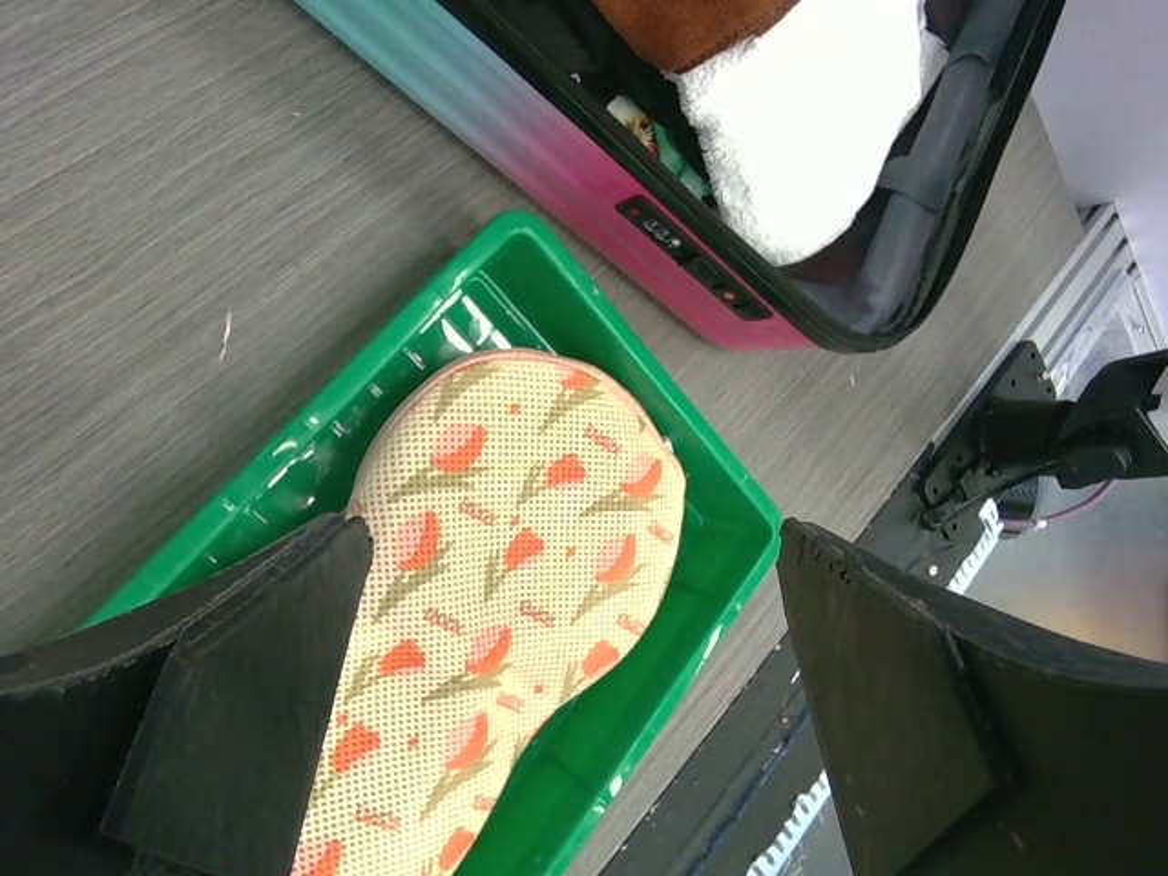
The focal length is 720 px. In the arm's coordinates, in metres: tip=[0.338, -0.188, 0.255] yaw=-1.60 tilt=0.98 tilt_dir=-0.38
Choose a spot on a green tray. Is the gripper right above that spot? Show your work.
Green tray: at (721, 475)
Going straight down, the gripper lands at: (373, 490)
Error right in the image ≈ 0.193 m
Error up in the image ≈ 0.005 m
Image right, in the arm's axes = (cos(yaw), sin(yaw)) = (cos(-1.60), sin(-1.60)) = (-0.029, -1.000)
Image up, in the arm's axes = (-sin(yaw), cos(yaw)) = (1.000, -0.029)
Move = error right × image right + error up × image up = 0.193 × (-0.029, -1.000) + 0.005 × (1.000, -0.029) = (-0.001, -0.193) m
Goal = tip + move = (0.338, -0.188) + (-0.001, -0.193) = (0.337, -0.381) m
Distance to move = √((-0.001)² + (-0.193)²) = 0.193 m
Lined up (within 0.02 m)? 0.193 ≥ 0.02, so no
